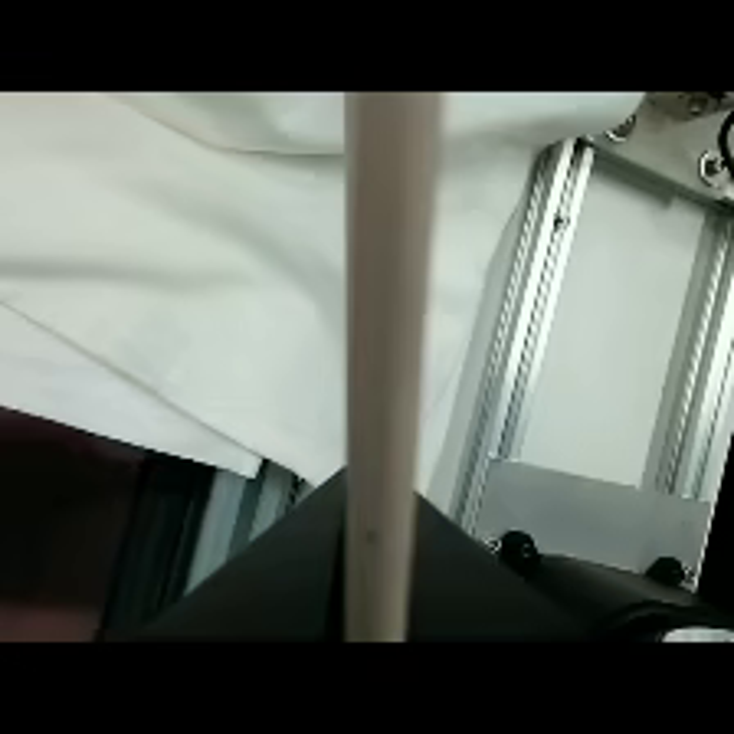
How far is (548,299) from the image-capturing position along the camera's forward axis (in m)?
0.384

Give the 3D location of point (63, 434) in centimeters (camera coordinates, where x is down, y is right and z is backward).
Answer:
(2.1, -10.8, -30.5)

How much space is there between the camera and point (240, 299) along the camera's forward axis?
327 mm

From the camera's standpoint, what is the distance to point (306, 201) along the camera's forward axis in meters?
0.337

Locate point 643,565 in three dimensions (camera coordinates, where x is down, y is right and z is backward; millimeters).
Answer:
(97, 157, -409)

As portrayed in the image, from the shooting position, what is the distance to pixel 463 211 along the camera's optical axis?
1.207 ft

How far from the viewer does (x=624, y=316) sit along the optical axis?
0.413 meters

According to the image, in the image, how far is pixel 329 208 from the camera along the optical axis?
1.119 feet

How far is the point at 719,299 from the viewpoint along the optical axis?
1.412ft

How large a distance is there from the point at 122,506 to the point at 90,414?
0.040 m

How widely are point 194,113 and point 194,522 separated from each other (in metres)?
0.167

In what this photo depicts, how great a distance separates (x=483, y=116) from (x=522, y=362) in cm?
11.6

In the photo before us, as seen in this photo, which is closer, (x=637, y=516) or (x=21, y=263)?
(x=21, y=263)

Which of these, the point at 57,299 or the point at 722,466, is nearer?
the point at 57,299

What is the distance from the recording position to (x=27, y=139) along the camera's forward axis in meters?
0.290

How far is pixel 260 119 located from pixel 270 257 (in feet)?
0.183

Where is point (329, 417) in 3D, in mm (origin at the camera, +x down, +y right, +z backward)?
(17, -6, -341)

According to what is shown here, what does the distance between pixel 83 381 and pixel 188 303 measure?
0.051m

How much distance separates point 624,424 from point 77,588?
282mm

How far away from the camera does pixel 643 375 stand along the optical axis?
421 mm
